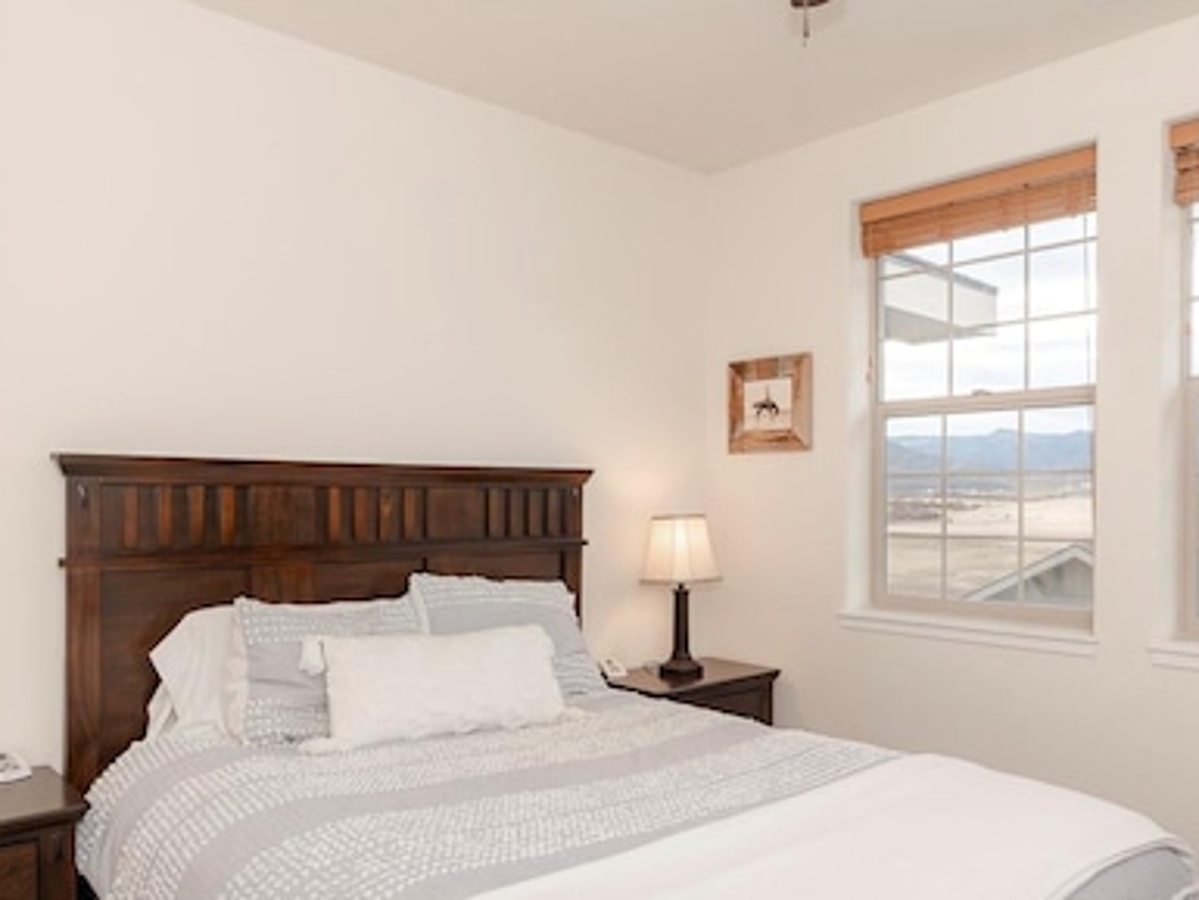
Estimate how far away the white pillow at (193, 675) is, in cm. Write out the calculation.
Opposite edges: (200, 608), (189, 730)
Real span ~ 32.9 cm
Span in pixels = sqrt((200 - 189)**2 + (730 - 608)**2) = 122 px
Focal length ~ 1000 px
Depth = focal length * real span / span in pixels = 1000 * 32.9 / 122 = 269.7 cm
